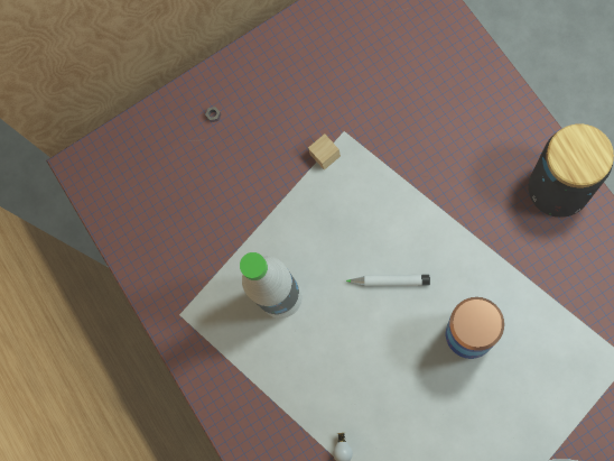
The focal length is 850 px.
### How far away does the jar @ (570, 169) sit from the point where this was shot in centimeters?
103.0 centimetres from the camera.

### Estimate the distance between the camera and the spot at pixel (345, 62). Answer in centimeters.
It's 125.9 centimetres away.

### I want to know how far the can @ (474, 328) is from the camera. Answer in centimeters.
The depth is 102.6 centimetres.

